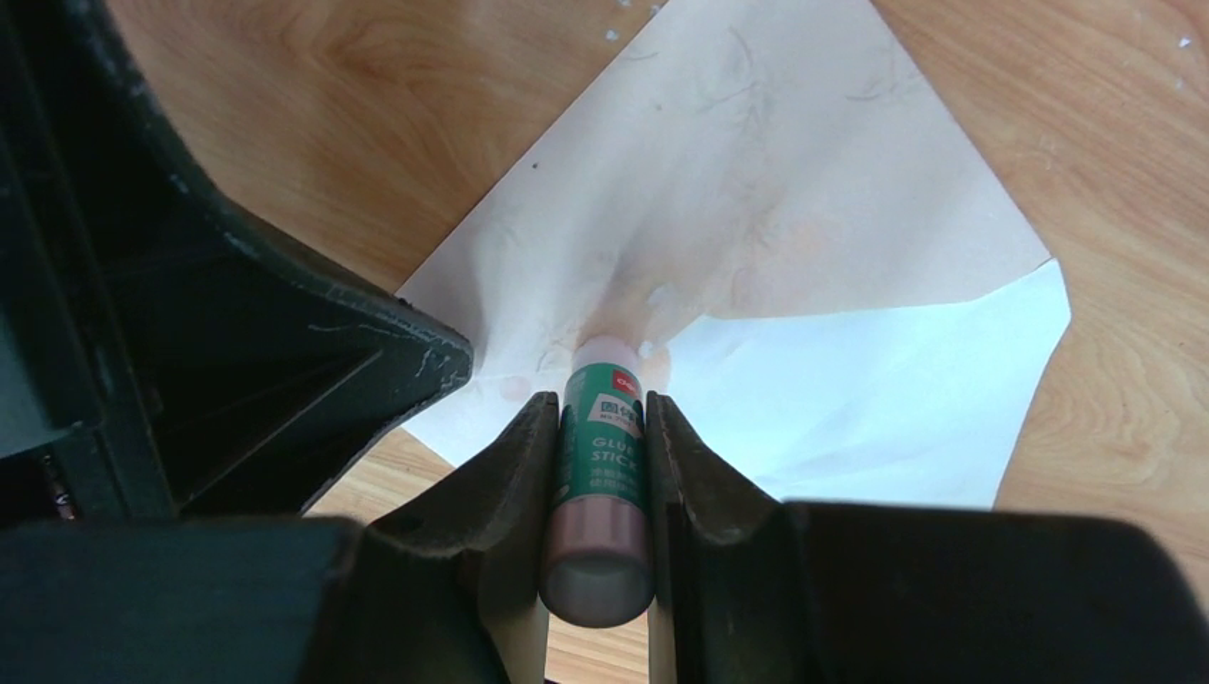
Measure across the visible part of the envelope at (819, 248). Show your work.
Real size ~ 15.4 cm
Edge pixels: (455, 230), (1053, 261)
Size in pixels = sqrt((1053 - 455)**2 + (261 - 230)**2) = 599 px
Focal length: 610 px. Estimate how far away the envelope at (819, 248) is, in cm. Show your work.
Depth = focal length * real size / size in pixels = 610 * 15.4 / 599 = 15.7 cm
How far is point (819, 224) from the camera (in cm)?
15.3
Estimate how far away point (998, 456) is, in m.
0.181
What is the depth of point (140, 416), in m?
0.079
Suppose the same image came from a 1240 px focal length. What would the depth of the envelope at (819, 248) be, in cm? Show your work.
Depth = focal length * real size / size in pixels = 1240 * 15.4 / 599 = 31.9 cm
